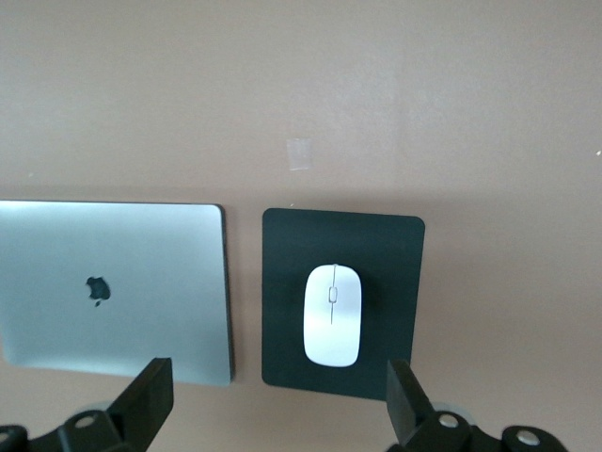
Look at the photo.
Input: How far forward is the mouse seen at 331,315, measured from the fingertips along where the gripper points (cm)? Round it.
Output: 20 centimeters or so.
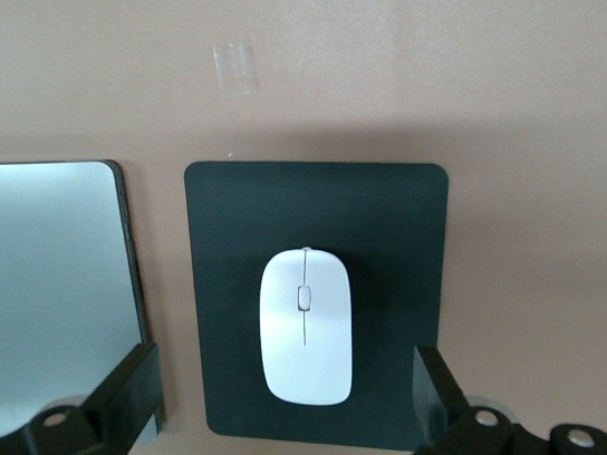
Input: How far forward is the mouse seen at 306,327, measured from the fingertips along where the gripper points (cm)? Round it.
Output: 10 centimeters or so.
